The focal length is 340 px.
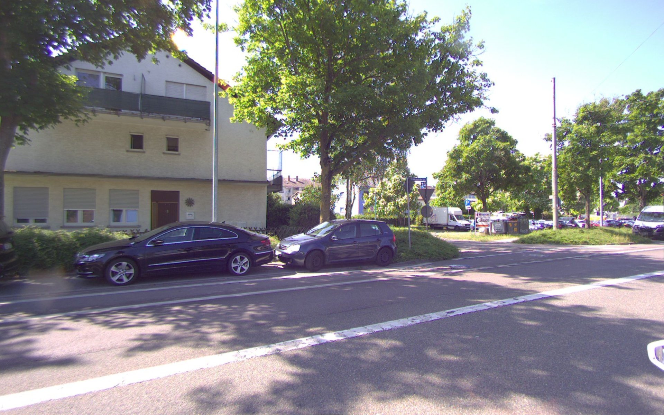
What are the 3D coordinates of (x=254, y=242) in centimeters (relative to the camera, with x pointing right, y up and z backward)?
(-223, -87, -944)

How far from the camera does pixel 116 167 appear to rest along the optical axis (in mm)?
16521

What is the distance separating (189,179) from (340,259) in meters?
10.3

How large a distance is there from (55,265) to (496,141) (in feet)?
89.4

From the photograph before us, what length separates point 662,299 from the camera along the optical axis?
5967 mm

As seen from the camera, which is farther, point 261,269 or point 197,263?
point 261,269

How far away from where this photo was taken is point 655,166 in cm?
2802

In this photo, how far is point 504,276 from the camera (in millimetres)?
8251

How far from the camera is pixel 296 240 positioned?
10231 millimetres

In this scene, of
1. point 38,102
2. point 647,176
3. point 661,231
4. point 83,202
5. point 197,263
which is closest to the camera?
point 197,263

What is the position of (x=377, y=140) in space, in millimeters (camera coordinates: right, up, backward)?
(1687, 2612, -13360)

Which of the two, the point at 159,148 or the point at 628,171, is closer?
the point at 159,148

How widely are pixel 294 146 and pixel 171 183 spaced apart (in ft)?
21.9

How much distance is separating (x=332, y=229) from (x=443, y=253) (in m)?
5.41

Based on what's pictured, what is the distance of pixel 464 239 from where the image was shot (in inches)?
905

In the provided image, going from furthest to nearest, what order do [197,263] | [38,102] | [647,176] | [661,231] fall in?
[647,176]
[661,231]
[38,102]
[197,263]

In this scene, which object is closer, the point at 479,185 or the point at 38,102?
the point at 38,102

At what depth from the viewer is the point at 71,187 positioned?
52.2 feet

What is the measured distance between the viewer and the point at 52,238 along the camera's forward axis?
936cm

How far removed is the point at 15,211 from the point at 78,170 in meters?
2.99

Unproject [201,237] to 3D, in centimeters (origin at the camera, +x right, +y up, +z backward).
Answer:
(-342, -67, -872)

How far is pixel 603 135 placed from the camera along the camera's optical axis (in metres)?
23.6

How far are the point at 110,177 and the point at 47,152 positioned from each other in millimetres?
2648
